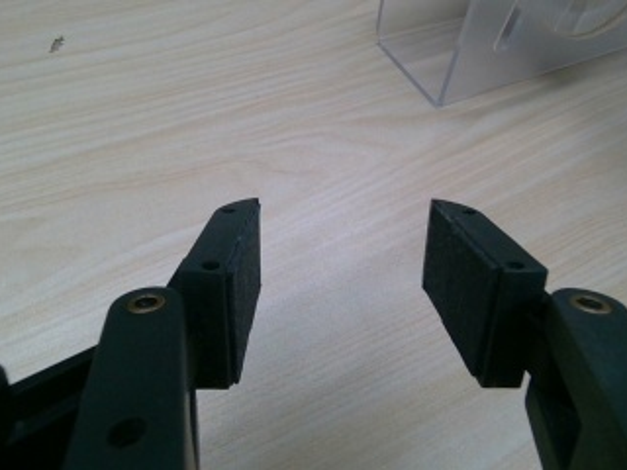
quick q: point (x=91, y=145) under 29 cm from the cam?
yep
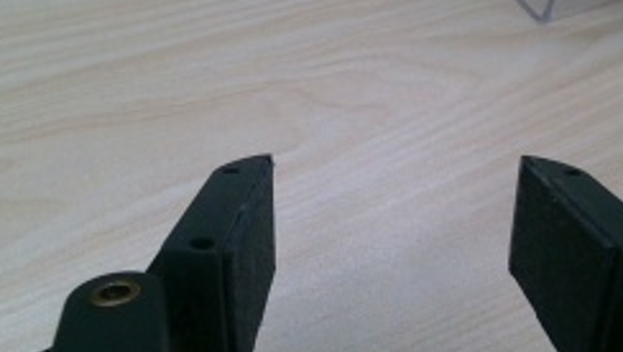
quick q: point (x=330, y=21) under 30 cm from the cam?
yep
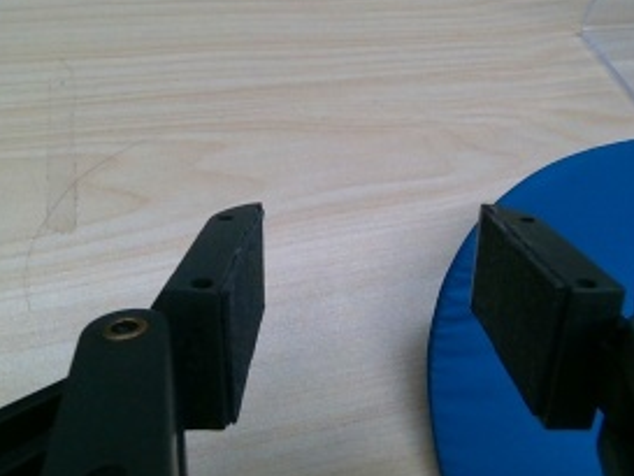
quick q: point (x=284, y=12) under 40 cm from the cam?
yep
